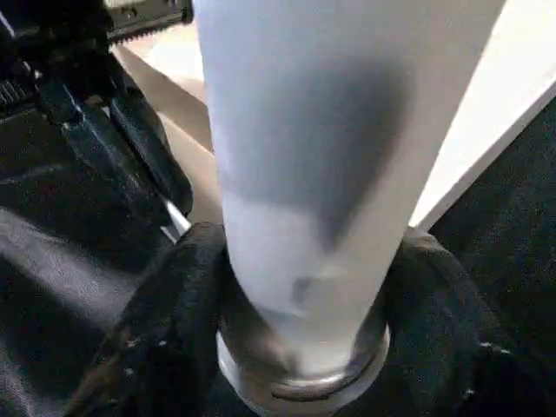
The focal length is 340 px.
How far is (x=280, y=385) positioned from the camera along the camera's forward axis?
8.8 centimetres

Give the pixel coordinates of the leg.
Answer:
(304, 174)
